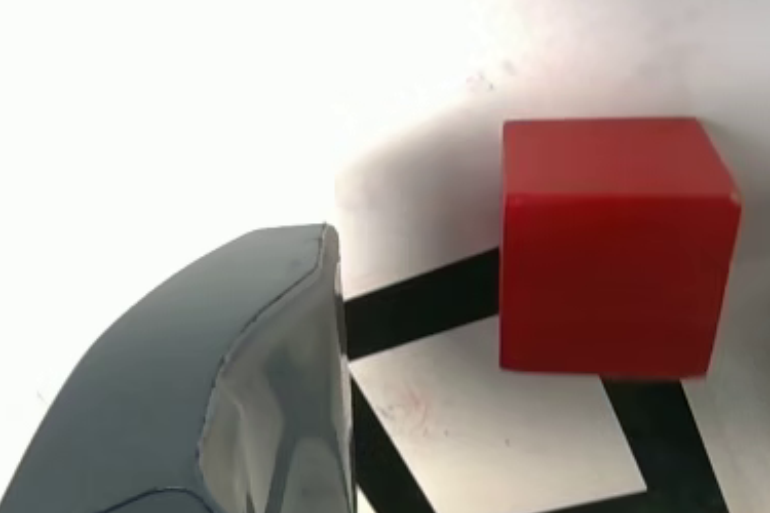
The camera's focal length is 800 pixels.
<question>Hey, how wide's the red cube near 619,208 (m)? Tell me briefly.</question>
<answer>Width-wise, the red cube near 619,208 comes in at 0.040 m.</answer>
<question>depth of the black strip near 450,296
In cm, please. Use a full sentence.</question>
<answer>The camera is separated from the black strip near 450,296 by 20.2 cm.</answer>
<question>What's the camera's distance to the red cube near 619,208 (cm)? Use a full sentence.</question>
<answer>The range from the camera to the red cube near 619,208 is 14.0 cm.</answer>
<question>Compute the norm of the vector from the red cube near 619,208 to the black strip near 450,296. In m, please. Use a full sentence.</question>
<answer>The distance of the red cube near 619,208 from the black strip near 450,296 is about 0.067 m.</answer>
